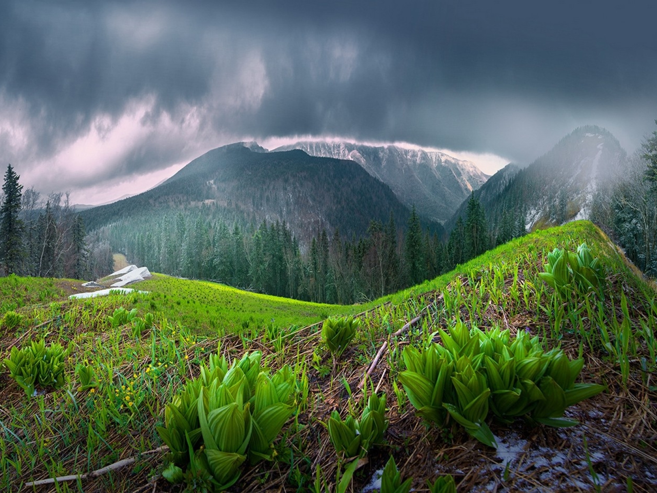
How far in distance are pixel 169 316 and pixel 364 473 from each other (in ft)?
17.6

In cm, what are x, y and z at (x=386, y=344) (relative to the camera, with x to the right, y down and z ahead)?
(44, 73, 250)

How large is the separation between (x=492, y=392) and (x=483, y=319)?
4.20ft

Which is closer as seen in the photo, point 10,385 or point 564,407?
point 564,407

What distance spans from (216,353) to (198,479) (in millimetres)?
1571

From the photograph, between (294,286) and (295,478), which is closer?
(295,478)

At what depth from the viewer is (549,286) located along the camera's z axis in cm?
273

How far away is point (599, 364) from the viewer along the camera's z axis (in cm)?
191

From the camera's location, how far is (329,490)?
1342 millimetres

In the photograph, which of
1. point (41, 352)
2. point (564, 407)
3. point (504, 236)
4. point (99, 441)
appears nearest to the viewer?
point (564, 407)

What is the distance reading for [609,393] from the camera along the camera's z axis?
5.63 ft

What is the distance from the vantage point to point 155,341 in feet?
11.7

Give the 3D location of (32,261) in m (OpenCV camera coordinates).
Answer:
(-42.71, 2.30, 52.22)

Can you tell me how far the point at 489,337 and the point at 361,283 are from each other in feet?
181

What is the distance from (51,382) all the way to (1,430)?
51 cm

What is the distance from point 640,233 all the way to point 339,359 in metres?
52.5

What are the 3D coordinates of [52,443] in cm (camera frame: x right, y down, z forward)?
(-177, 127, 231)

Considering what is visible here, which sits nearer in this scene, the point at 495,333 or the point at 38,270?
the point at 495,333

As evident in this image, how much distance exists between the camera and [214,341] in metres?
3.35

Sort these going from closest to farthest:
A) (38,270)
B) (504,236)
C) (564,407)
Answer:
(564,407)
(38,270)
(504,236)

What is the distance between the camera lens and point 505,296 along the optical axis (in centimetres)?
289

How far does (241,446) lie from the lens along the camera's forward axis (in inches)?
59.5

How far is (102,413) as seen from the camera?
7.72 ft
